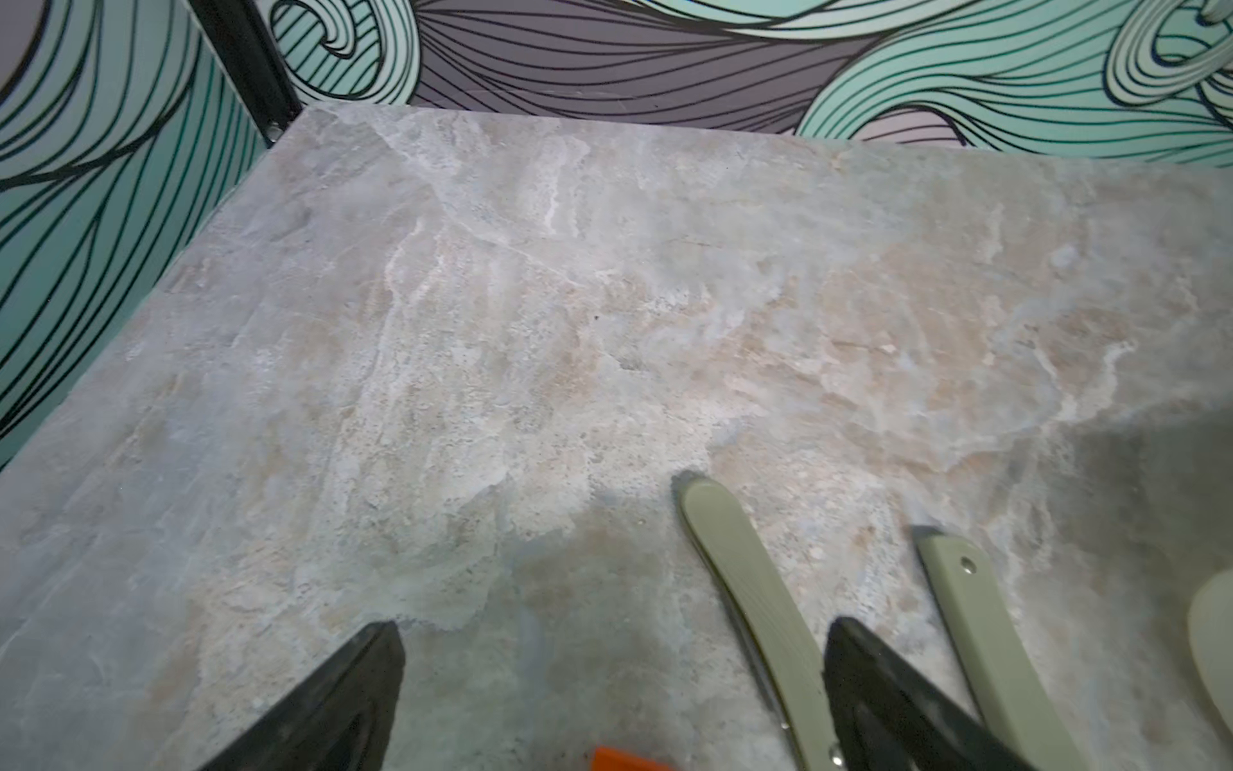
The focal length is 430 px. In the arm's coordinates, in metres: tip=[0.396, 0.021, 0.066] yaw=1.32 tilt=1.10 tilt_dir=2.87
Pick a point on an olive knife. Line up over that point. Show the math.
Olive knife: at (747, 587)
Going straight down, the gripper lands at: (602, 669)
Offset right in the picture ~ 0.050 m
Offset up in the picture ~ 0.023 m
Picture right, in the arm's axes = (cos(yaw), sin(yaw)) = (cos(1.32), sin(1.32)) = (0.248, 0.969)
Picture up, in the arm's axes = (-sin(yaw), cos(yaw)) = (-0.969, 0.248)
Move = offset right * picture right + offset up * picture up = 0.050 * (0.248, 0.969) + 0.023 * (-0.969, 0.248) = (-0.010, 0.054) m
Target = tip + move = (0.396, 0.021) + (-0.010, 0.054) = (0.386, 0.075) m
Length of the move = sqrt((-0.010)**2 + 0.054**2) = 0.055 m
Lined up to begin with (within 0.02 m)? 0.055 >= 0.02, so no
